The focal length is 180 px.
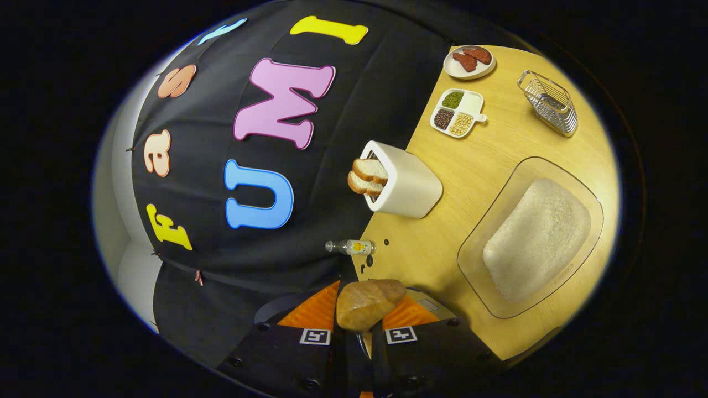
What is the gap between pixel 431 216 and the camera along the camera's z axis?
43.7cm

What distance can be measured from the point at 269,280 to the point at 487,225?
3.452 ft

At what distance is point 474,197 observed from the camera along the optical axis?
32.1 centimetres

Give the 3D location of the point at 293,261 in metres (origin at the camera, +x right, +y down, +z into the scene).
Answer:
(-0.310, 0.329, 0.807)

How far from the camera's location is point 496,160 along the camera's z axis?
0.27 m

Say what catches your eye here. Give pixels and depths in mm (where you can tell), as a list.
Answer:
- table (487, 160): 293 mm
- holder (406, 187): 365 mm
- small bottle (350, 246): 609 mm
- wire rack (548, 110)
- divided dish (456, 113): 358 mm
- small plate (468, 62)

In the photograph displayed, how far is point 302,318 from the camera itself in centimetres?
7.5

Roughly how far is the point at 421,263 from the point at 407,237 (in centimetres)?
10.2

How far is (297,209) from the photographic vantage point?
0.69 metres

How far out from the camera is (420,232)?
46.6 centimetres

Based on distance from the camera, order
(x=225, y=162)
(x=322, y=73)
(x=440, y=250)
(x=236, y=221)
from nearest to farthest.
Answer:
(x=440, y=250) → (x=322, y=73) → (x=225, y=162) → (x=236, y=221)

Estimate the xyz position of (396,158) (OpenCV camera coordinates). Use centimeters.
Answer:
(9.6, -11.6, 39.1)

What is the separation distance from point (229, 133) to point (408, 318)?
70.6 centimetres

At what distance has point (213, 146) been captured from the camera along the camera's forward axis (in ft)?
1.52

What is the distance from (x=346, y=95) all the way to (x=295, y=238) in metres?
0.70

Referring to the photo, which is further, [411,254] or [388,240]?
[388,240]

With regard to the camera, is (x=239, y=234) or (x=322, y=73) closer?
(x=322, y=73)

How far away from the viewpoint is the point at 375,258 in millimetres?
653
